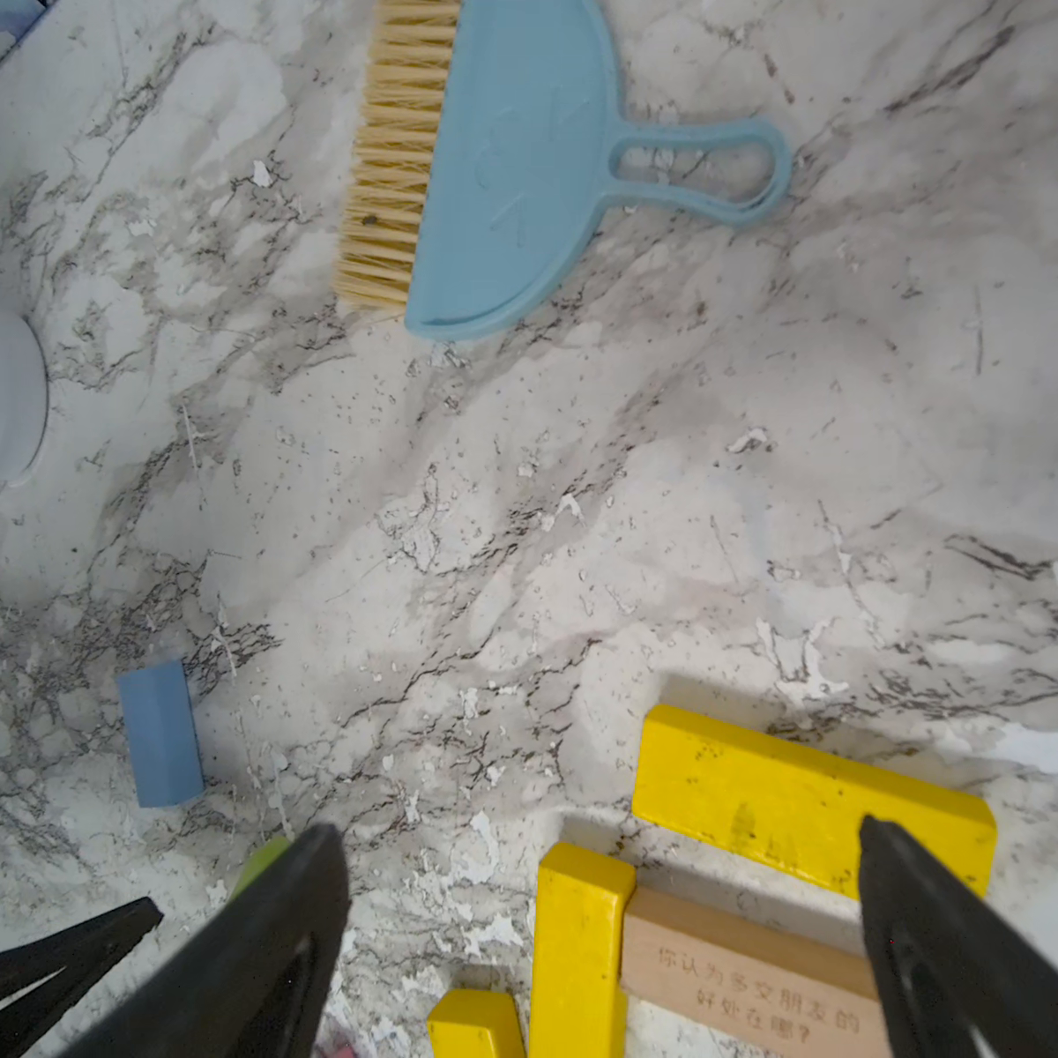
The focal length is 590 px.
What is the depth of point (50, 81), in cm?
31.2
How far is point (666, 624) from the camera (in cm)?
18.9
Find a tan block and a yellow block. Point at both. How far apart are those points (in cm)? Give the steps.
Tan block: at (744, 982), depth ≈ 17.1 cm
Yellow block: at (771, 796), depth ≈ 16.4 cm
Offset across the image ≈ 5.3 cm
Depth offset = 17.1 - 16.4 = 0.7 cm
Total distance = sqrt(offset across the image^2 + depth offset^2) = sqrt(5.3^2 + 0.7^2) = 5.3 cm
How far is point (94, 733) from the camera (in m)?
0.319
